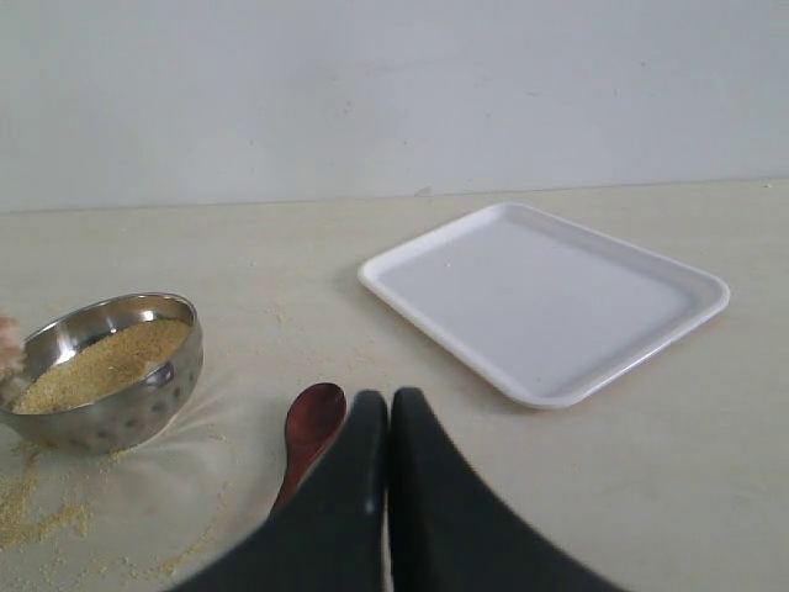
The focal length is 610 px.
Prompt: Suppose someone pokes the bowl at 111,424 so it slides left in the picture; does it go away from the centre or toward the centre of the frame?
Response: away from the centre

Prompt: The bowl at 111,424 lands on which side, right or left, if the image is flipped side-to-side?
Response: right

